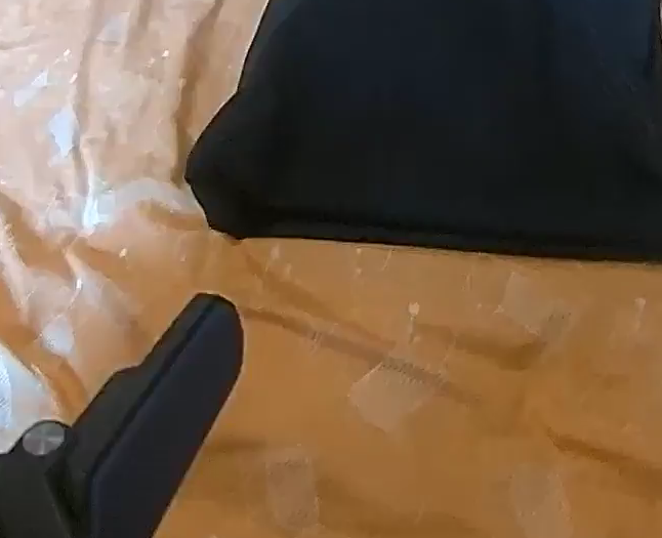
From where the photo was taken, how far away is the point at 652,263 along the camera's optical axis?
0.266 m

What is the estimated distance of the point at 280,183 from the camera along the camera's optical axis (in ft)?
1.026

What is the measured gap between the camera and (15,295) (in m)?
0.363

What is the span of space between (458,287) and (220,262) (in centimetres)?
12.3

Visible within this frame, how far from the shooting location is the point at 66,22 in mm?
466

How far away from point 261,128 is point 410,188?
0.084 meters

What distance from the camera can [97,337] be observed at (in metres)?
0.331

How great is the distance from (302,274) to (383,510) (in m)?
0.118

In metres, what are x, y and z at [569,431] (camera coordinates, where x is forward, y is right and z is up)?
(0.246, 0.094, -0.071)

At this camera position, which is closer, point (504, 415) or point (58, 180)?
point (504, 415)

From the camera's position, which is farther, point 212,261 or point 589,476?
point 212,261

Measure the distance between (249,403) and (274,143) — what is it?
0.419 feet

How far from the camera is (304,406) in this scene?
28.1 centimetres

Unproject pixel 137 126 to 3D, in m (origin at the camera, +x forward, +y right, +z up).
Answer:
(0.395, -0.129, 0.085)

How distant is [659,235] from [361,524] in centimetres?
18.9

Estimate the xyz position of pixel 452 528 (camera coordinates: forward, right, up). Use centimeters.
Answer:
(24.4, 4.3, -10.8)

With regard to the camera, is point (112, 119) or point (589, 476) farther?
point (112, 119)

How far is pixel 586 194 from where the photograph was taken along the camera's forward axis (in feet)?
0.936

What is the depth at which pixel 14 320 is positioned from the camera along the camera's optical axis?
1.160ft

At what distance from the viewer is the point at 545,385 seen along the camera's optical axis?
0.258m

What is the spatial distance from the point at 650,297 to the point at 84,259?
306mm
